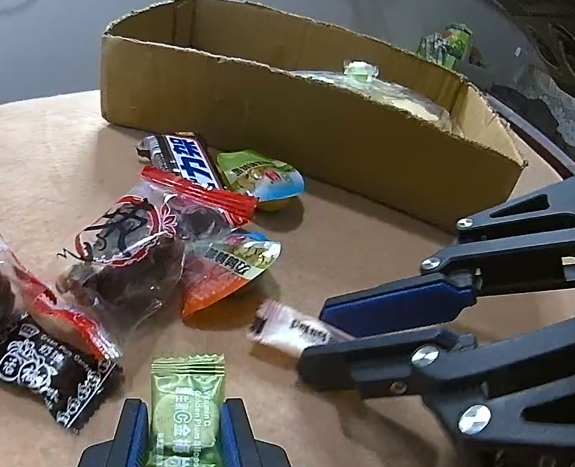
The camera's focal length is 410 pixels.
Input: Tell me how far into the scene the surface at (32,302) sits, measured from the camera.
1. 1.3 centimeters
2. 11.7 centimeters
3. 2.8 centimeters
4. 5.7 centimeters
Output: 2.
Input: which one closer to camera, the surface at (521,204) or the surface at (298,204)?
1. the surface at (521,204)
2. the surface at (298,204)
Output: 1.
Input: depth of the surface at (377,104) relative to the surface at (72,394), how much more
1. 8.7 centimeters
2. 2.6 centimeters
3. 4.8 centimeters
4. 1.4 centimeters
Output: 1.
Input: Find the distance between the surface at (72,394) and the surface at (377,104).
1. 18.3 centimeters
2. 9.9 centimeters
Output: 1.
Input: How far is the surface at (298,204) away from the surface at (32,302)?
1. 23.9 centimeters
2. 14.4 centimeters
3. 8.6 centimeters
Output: 2.
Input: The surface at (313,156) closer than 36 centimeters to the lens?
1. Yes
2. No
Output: 1.
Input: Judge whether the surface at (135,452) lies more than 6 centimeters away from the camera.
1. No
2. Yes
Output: 2.
